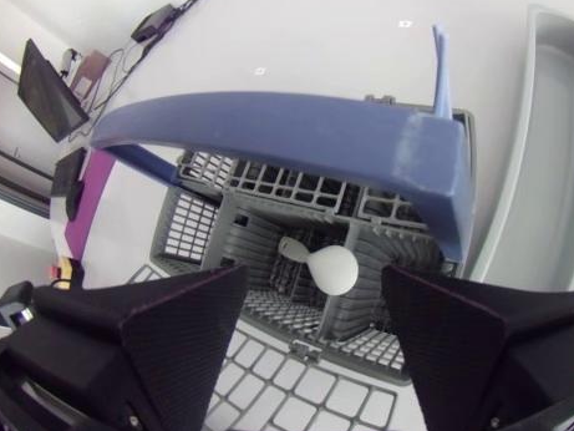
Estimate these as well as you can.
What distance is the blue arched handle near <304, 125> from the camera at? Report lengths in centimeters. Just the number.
5.4

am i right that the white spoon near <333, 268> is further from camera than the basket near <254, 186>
no

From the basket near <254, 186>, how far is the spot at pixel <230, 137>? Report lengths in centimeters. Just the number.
12.3

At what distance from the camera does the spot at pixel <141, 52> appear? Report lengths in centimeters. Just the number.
83.3

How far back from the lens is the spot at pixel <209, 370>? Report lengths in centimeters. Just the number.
7.9

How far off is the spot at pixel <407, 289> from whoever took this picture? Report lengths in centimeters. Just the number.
8.5

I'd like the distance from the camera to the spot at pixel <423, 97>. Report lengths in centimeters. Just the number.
26.3

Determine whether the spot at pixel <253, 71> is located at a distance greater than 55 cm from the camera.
no

